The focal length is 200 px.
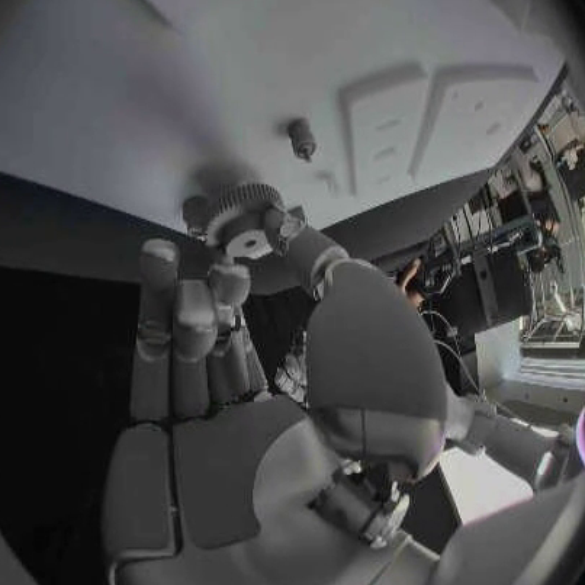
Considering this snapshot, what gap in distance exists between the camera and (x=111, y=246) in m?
0.138

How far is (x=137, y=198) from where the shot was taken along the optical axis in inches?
4.04

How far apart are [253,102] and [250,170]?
48 millimetres

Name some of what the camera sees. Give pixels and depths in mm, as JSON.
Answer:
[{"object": "gear", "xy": [241, 215], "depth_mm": 123}, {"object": "short peg", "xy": [301, 135], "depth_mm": 94}]

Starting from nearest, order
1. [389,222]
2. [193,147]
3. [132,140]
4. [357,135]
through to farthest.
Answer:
[132,140]
[193,147]
[357,135]
[389,222]

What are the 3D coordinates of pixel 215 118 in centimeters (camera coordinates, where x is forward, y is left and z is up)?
(7.9, 3.7, 7.1)

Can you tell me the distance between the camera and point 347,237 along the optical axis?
33.7 centimetres

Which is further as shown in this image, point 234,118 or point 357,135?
point 357,135

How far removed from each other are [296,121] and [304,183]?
0.200 ft

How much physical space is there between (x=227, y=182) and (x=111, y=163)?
0.260 ft

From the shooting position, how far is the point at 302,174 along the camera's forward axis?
0.474 ft

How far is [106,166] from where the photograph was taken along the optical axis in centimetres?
6.9

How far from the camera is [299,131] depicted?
94mm

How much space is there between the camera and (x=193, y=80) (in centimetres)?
5.7

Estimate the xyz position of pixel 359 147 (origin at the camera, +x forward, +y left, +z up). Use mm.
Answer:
(121, -49, 82)

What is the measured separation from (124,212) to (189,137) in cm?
8.2

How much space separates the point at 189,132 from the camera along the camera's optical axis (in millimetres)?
80

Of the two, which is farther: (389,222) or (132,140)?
(389,222)
